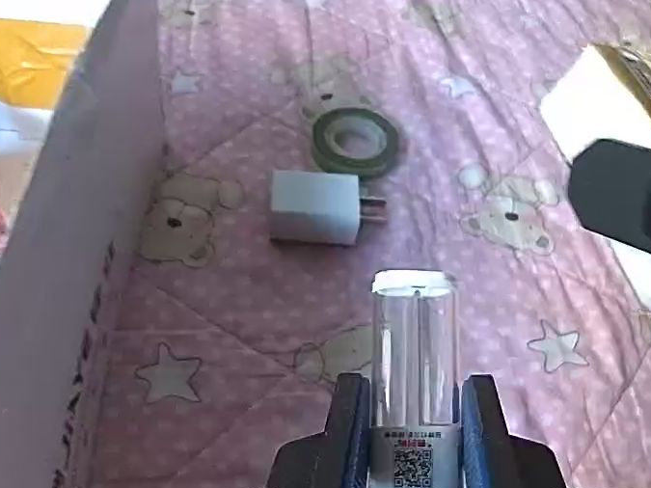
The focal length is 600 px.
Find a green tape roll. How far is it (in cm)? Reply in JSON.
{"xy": [358, 140], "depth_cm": 32.6}
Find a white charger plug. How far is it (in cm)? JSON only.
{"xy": [317, 209], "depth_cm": 27.3}
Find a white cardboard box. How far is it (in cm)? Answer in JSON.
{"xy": [100, 217], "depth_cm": 18.7}
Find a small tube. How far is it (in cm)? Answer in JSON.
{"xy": [416, 342], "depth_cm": 12.1}
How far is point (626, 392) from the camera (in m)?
0.269
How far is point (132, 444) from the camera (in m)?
0.208
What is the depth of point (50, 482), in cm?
14.6
